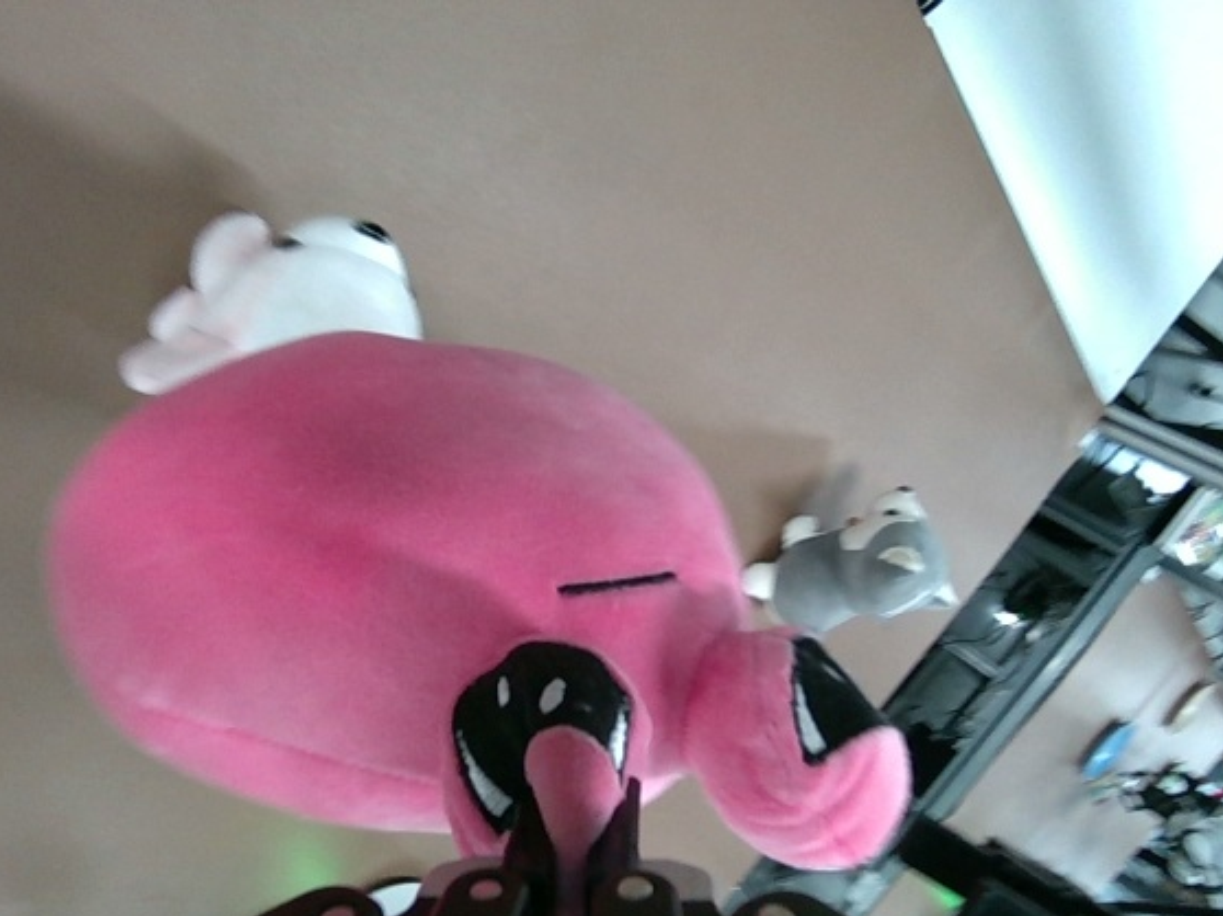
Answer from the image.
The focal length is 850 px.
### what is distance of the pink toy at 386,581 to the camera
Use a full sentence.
From where the picture was taken, the pink toy at 386,581 is about 18.5 centimetres away.

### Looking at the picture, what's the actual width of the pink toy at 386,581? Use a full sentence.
The real width of the pink toy at 386,581 is roughly 11.9 centimetres.

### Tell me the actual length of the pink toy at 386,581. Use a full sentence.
At its longest, the pink toy at 386,581 measures roughly 18.5 centimetres.

